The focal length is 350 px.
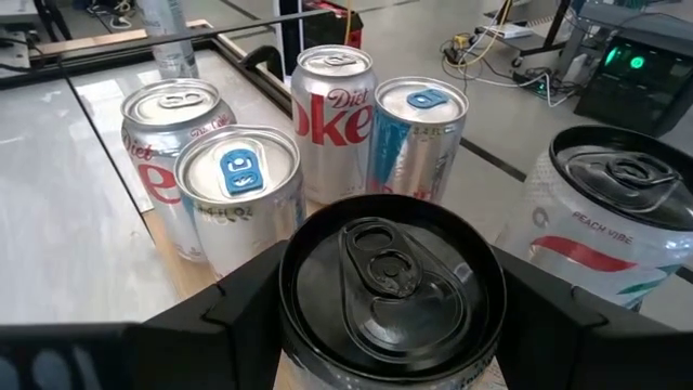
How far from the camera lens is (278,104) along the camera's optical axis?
0.545m

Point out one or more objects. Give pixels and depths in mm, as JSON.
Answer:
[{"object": "white peach can", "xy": [612, 217], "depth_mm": 108}, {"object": "black-topped can", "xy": [391, 275], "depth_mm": 84}]

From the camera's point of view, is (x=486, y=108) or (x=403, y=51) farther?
(x=403, y=51)

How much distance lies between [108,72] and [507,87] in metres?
2.350

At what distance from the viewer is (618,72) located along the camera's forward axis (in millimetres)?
1865

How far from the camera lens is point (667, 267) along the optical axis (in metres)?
0.111

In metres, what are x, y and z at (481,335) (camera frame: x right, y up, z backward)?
(0.029, -0.031, -0.078)

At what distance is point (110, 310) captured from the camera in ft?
0.941

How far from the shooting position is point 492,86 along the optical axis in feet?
7.758

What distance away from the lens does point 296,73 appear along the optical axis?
0.839ft

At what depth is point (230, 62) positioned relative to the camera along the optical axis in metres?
0.649

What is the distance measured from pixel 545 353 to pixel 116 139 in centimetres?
53.8

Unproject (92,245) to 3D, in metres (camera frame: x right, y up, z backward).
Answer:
(-0.250, -0.046, -0.335)

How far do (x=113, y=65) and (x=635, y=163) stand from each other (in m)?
0.743

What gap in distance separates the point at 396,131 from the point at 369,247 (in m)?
0.107

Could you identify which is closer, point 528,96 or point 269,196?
point 269,196

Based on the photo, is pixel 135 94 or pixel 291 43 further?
pixel 291 43

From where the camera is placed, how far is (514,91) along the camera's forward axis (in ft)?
7.596
